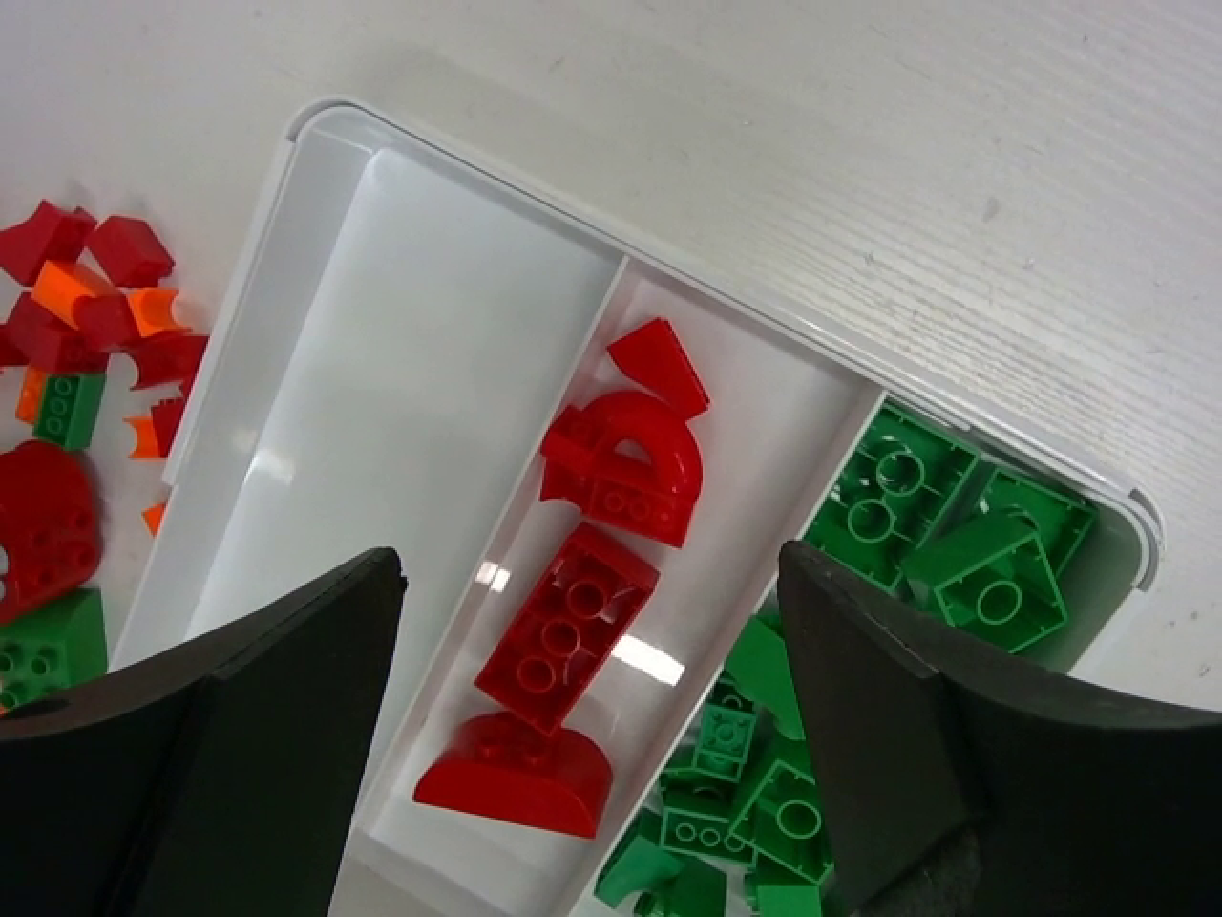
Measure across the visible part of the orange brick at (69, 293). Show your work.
True size ~ 2.1 cm
Edge pixels: (54, 315), (87, 268)
Apparent size = sqrt((87 - 54)**2 + (315 - 268)**2) = 57 px
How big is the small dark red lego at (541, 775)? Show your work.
True size ~ 5.7 cm
Edge pixels: (444, 753), (608, 790)
Apparent size = sqrt((608 - 444)**2 + (790 - 753)**2) = 168 px
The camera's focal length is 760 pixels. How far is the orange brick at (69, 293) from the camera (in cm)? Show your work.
Depth = focal length * true size / apparent size = 760 * 2.1 / 57 = 28.0 cm
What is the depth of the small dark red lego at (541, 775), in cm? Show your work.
Depth = focal length * true size / apparent size = 760 * 5.7 / 168 = 25.8 cm
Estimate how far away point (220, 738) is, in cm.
8.2
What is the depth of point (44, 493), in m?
0.277
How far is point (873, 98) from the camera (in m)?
0.228
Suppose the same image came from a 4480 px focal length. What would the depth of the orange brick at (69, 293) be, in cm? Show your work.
Depth = focal length * true size / apparent size = 4480 * 2.1 / 57 = 165.1 cm
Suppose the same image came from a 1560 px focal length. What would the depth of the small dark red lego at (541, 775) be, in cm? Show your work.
Depth = focal length * true size / apparent size = 1560 * 5.7 / 168 = 52.9 cm
